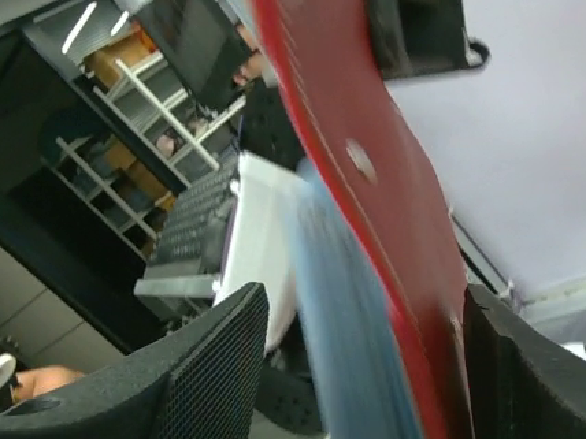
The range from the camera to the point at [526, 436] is 0.3 feet.
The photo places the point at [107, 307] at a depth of 13.4 feet.
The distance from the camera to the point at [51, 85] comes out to 15.1 feet.
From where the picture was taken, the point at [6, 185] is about 13.7 feet away.
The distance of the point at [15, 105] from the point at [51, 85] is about 1.0 feet.
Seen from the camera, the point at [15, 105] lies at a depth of 14.6 feet.
